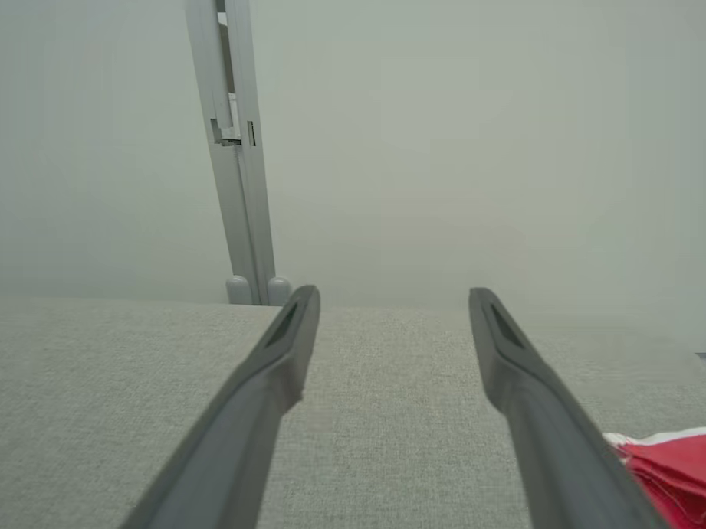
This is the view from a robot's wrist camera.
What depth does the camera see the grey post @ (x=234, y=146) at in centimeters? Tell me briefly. 58.0 cm from the camera.
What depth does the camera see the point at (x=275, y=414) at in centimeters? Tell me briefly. 7.8 cm from the camera.
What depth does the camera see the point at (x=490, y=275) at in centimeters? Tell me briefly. 65.3 cm from the camera.
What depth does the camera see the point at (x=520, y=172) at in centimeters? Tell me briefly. 57.1 cm from the camera.
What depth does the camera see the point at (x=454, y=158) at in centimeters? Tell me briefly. 56.7 cm from the camera.
